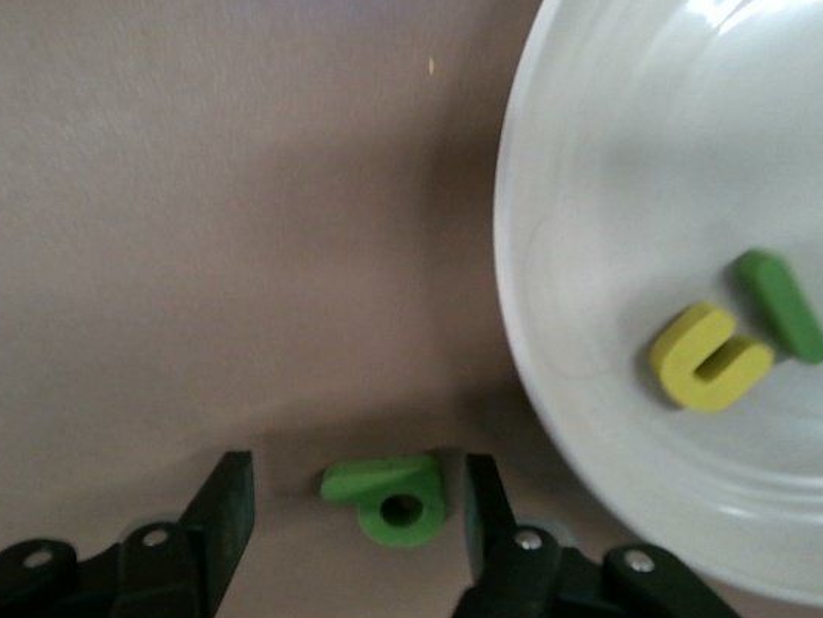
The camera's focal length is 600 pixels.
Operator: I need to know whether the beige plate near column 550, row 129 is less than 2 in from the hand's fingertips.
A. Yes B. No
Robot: B.
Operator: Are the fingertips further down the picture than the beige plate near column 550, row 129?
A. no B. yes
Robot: B.
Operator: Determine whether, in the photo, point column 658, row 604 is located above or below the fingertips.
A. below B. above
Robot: A.
